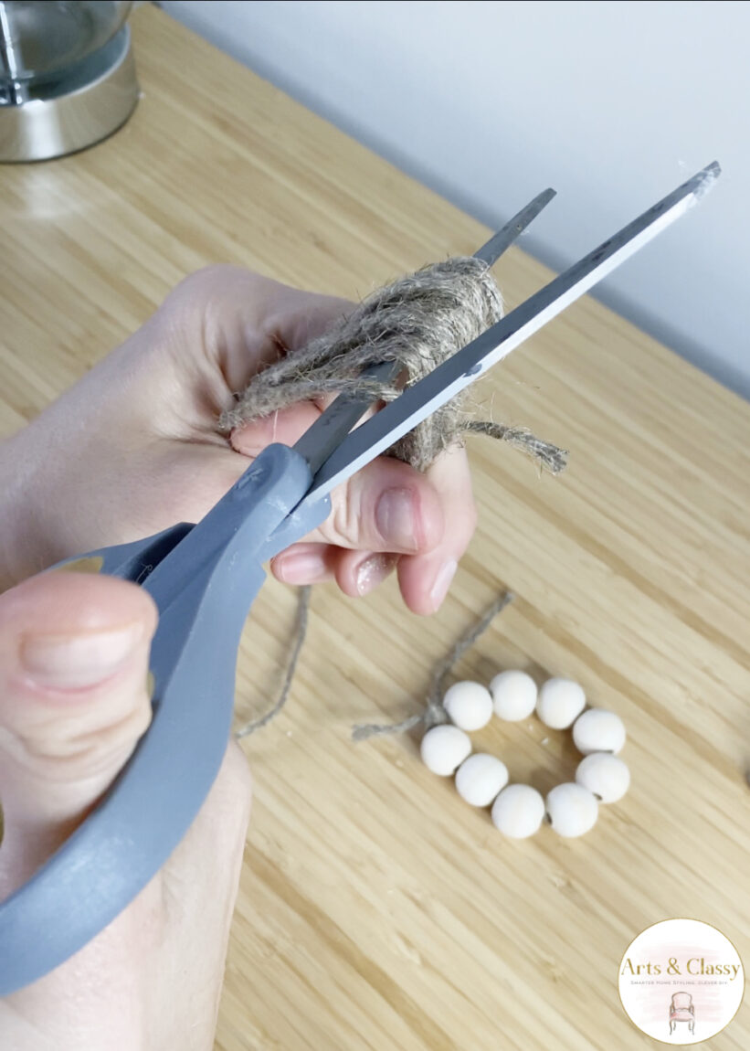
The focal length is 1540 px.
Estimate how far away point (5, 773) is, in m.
0.314
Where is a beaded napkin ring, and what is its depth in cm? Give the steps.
Location: (494, 773)
Opposite edges: (428, 729), (628, 784)
Apparent span = √((628 - 428)² + (784 - 729)²) = 207 px
Actual span ≈ 6.4 cm
Distance from the camera = focal length · actual span / apparent span = 1540 · 6.4 / 207 = 47.6 cm
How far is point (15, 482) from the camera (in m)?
0.471
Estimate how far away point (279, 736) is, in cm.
48.4
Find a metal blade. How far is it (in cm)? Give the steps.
Location: (501, 337)
Opposite edges: (302, 502), (719, 167)
Apparent span = √((719 - 302)² + (502 - 167)²) = 535 px
Actual span ≈ 11.8 cm
Distance from the camera = focal length · actual span / apparent span = 1540 · 11.8 / 535 = 34.0 cm
